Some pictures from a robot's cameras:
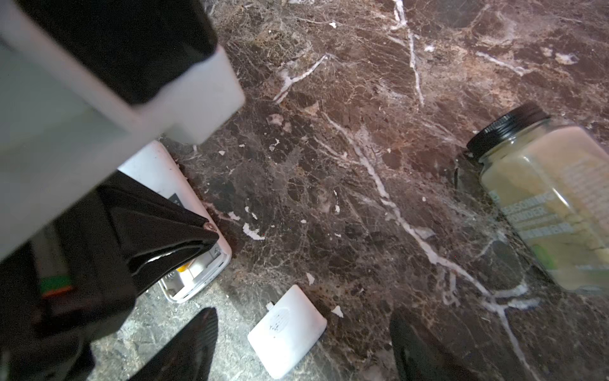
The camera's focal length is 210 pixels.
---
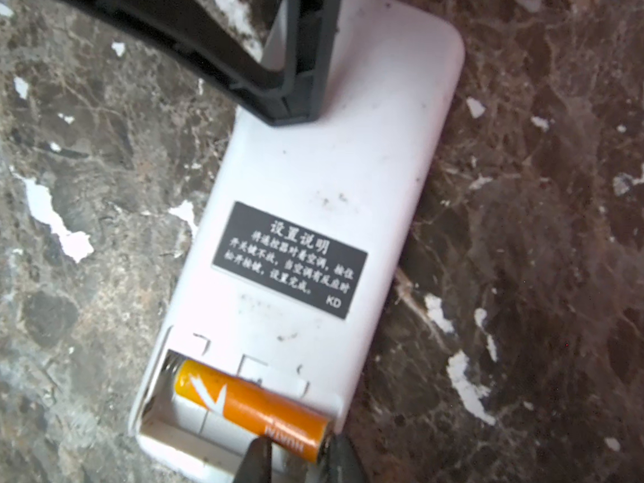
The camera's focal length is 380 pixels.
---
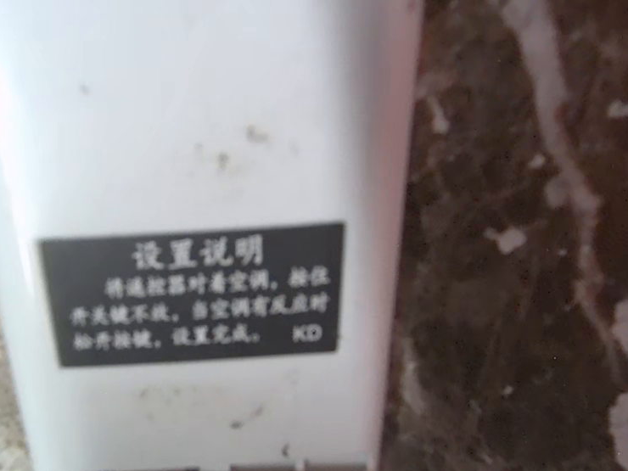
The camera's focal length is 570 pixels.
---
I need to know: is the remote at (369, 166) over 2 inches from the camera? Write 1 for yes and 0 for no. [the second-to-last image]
1
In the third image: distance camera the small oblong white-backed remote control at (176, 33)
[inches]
Maybe 2.4 inches.
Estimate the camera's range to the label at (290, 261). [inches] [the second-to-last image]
Depth: 3.8 inches.
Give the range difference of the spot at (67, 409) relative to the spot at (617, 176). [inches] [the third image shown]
Approximately -1.2 inches.
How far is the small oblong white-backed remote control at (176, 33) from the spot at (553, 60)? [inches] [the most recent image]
Straight line: 2.3 inches.
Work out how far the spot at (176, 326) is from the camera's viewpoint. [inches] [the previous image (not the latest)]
3.7 inches from the camera.
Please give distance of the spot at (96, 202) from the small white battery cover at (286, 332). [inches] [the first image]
Around 5.0 inches.
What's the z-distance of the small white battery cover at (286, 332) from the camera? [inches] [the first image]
I'd say 5.8 inches.
